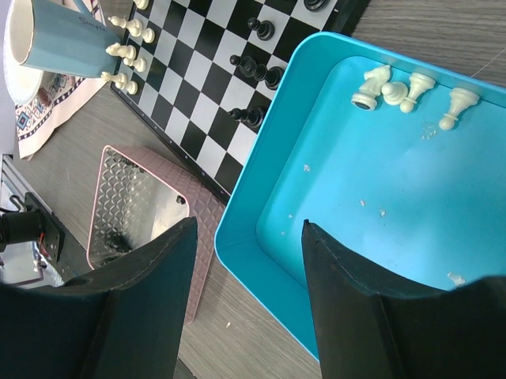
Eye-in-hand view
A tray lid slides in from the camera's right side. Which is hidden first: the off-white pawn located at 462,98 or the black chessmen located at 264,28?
the off-white pawn
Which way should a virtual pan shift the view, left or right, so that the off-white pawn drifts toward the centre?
right
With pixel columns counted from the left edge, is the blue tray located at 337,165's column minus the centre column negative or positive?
positive
